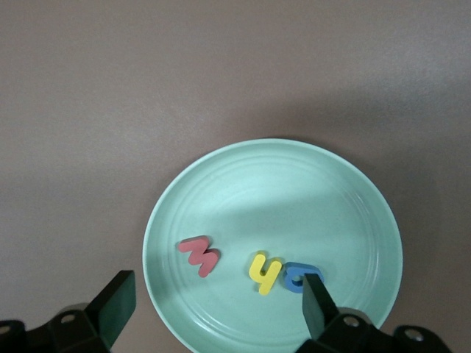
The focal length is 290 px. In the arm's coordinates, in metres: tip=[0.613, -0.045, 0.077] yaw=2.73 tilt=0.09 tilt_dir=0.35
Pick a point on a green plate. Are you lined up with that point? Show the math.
Green plate: at (331, 198)
Going straight down, the gripper lands at: (231, 239)
Gap right in the picture ≈ 0.082 m
Gap up in the picture ≈ 0.036 m
Picture right, in the arm's axes = (cos(yaw), sin(yaw)) = (cos(2.73), sin(2.73)) = (-0.916, 0.400)
Picture up, in the arm's axes = (-sin(yaw), cos(yaw)) = (-0.400, -0.916)
Move = gap right × picture right + gap up × picture up = 0.082 × (-0.916, 0.400) + 0.036 × (-0.400, -0.916) = (-0.090, 0.000) m
New position = tip + move = (0.613, -0.045) + (-0.090, 0.000) = (0.523, -0.045) m
Distance to move = √((-0.090)² + 0.000²) = 0.090 m
Lined up (within 0.02 m)? 0.090 ≥ 0.02, so no
